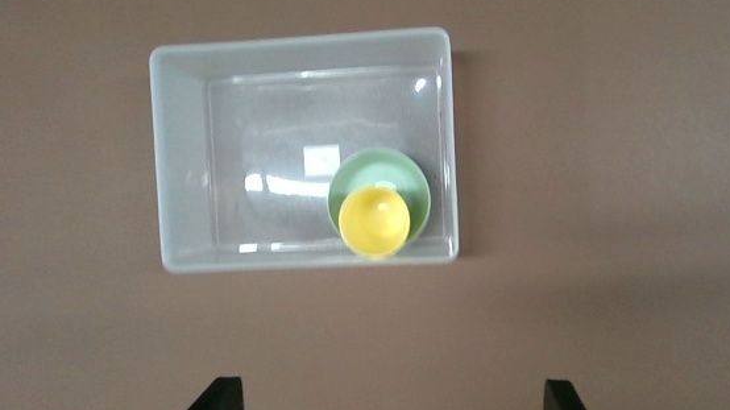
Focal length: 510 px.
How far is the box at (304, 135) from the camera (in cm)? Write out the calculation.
True size ≈ 24.2 cm
Edges: (299, 36), (312, 267)
Size in the image = √((312 − 299)² + (267 − 36)²) = 231 px
Depth = focal length × true size ÷ size in the image = 510 × 24.2 ÷ 231 = 53.4 cm
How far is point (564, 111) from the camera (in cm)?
61.4
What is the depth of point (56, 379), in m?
0.661
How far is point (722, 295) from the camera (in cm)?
61.2
